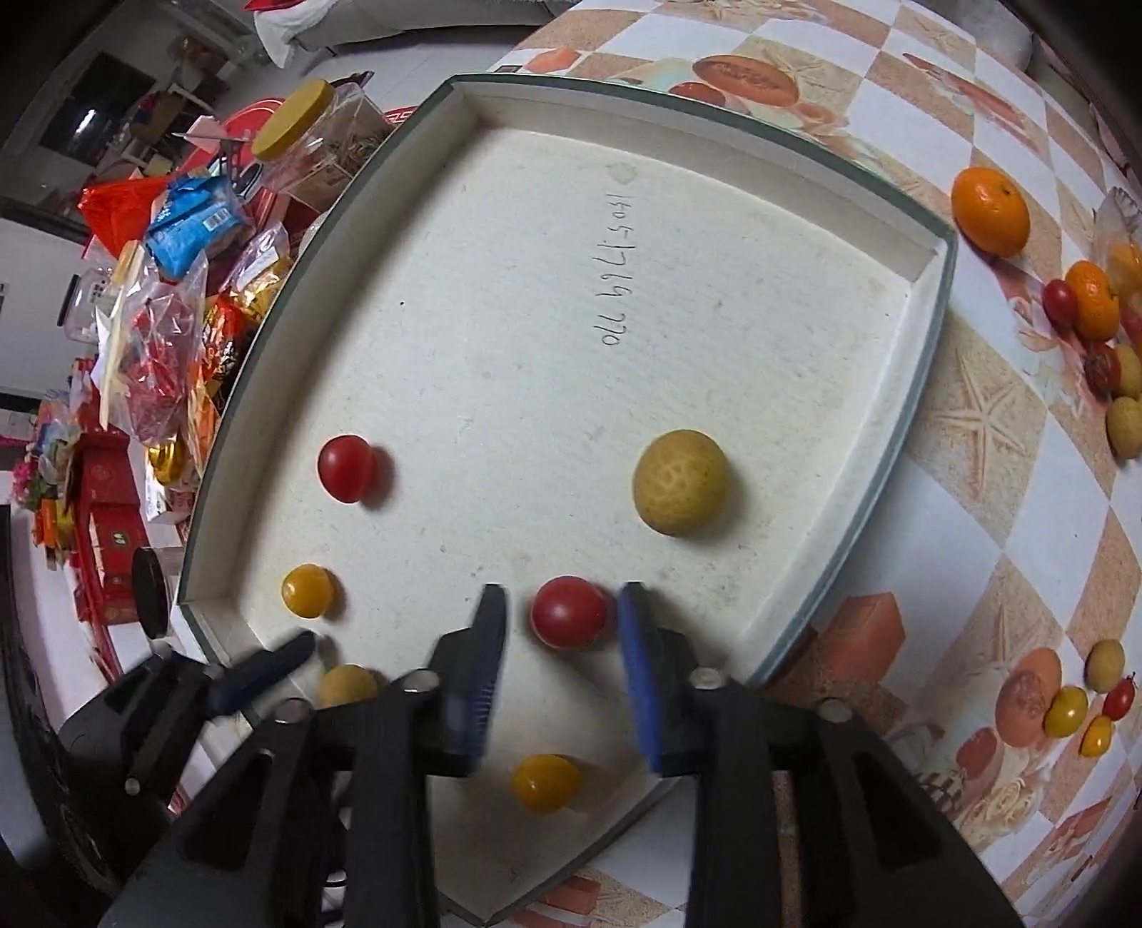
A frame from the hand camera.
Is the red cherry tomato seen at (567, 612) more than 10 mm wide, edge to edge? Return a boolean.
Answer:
True
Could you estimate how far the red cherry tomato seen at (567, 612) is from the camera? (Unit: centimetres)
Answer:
11.7
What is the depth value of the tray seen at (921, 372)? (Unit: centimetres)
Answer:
8.3
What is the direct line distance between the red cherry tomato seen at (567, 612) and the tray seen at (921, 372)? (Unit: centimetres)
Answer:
11.8
